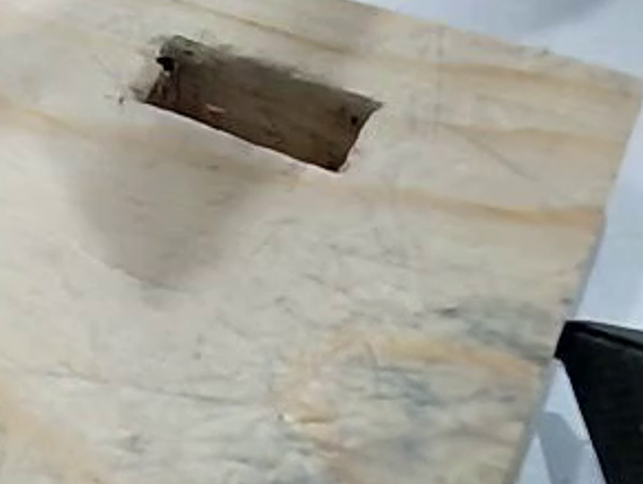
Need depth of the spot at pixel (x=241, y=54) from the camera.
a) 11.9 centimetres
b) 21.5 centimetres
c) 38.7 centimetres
a
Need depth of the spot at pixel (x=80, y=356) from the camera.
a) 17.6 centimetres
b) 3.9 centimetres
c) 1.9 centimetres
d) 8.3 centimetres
d
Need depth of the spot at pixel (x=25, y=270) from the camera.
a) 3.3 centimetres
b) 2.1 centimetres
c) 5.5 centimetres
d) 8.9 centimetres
d
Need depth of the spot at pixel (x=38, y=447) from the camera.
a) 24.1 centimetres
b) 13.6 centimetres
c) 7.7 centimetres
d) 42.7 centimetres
c
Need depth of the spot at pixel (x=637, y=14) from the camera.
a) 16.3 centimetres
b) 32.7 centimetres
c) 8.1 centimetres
a
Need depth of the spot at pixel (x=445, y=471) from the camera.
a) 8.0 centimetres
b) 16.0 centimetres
a
